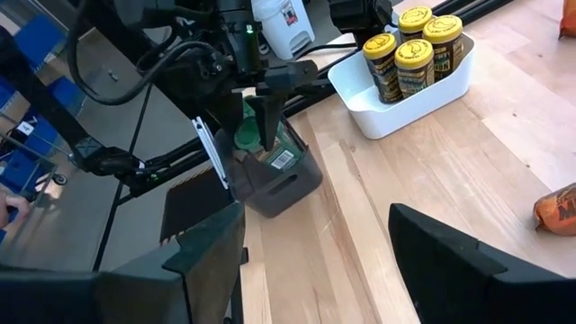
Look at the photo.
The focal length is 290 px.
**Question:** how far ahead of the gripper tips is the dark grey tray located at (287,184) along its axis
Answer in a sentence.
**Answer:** The forward offset of the dark grey tray located at (287,184) from the gripper's fingertips along the gripper's axis is 31.1 centimeters.

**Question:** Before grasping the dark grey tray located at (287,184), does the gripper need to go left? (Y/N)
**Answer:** Y.

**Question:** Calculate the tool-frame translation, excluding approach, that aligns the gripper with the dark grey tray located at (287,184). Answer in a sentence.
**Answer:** In the gripper frame, pointing the fingers straight at the dark grey tray located at (287,184) calls for a shift of 1.3 centimeters to the left and 13.1 centimeters down.

